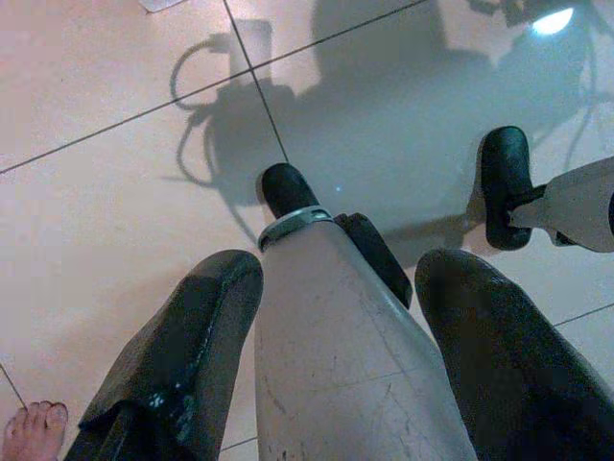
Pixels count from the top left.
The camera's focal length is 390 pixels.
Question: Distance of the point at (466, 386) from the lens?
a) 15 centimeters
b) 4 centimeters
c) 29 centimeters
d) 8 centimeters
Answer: d

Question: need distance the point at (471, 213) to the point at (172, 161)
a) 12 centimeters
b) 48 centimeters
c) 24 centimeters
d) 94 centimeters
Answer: b

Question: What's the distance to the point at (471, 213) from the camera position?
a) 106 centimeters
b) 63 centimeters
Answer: b

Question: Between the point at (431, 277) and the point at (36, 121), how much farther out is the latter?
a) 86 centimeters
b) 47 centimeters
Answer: b

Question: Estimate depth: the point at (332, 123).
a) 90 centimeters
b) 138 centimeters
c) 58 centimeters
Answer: c

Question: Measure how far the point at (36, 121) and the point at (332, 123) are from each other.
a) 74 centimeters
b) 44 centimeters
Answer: b

